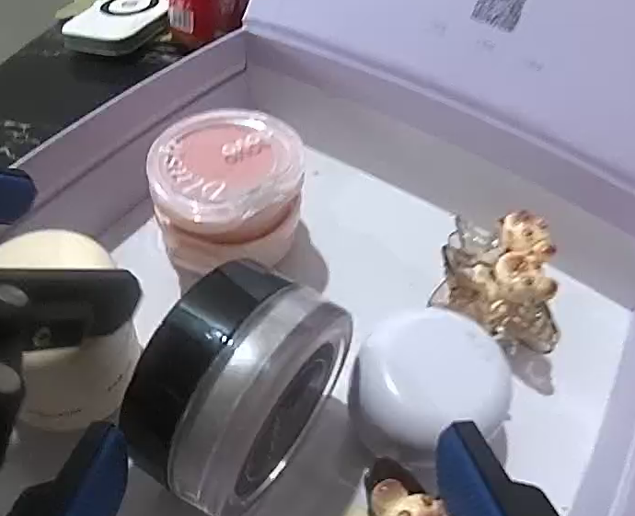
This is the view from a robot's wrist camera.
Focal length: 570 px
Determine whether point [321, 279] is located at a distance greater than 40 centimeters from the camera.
No
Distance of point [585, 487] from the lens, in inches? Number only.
7
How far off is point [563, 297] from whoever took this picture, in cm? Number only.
23
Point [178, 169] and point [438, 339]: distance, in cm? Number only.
10
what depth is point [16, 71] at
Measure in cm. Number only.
33
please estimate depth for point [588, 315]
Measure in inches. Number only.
9
